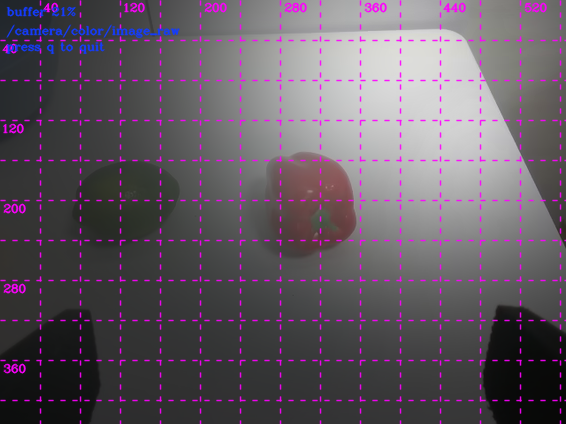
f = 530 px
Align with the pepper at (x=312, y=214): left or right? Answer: Right.
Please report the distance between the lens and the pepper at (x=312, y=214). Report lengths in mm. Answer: Roughly 420 millimetres.
